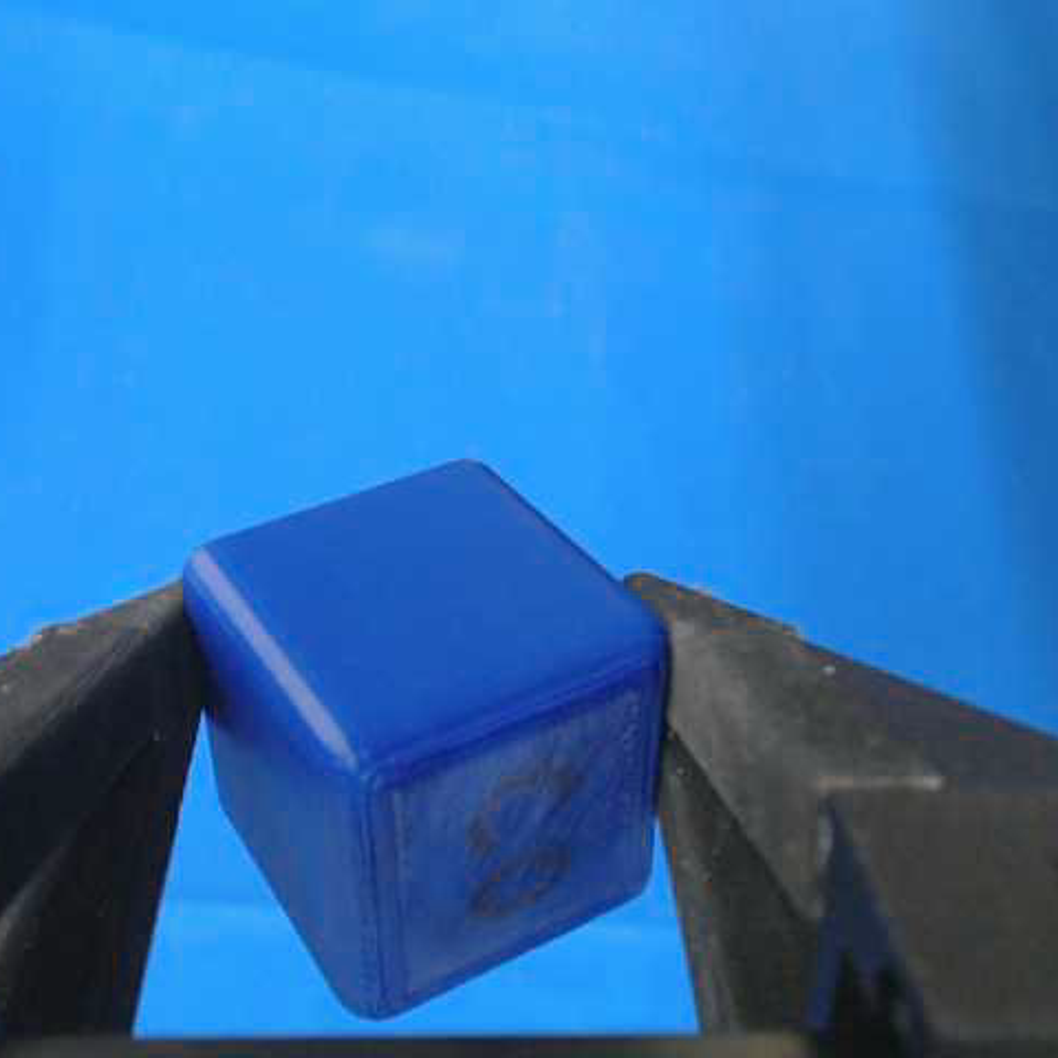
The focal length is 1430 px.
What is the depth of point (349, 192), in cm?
46.8
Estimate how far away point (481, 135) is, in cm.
48.7
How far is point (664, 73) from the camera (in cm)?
51.1
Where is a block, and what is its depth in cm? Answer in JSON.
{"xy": [430, 761], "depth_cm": 11.1}
